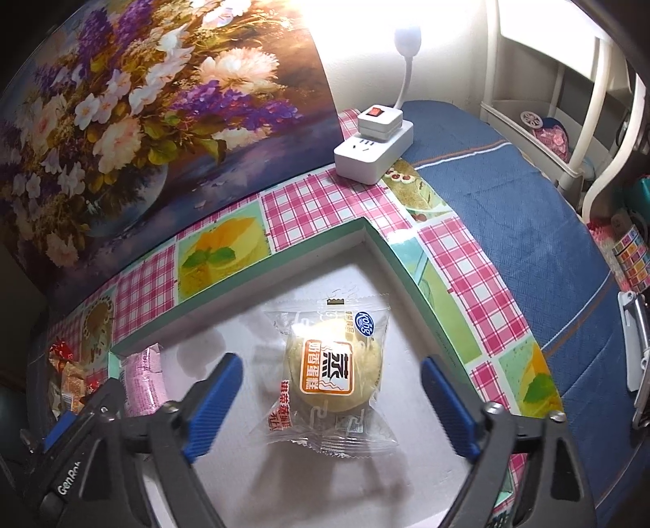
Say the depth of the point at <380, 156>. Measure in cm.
22.0 cm.
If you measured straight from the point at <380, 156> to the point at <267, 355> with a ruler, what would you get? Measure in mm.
210 mm.
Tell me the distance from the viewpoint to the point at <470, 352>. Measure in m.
0.156 m.
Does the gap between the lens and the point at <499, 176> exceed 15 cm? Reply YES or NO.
YES.
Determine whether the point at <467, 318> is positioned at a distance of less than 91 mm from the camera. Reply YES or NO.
NO.
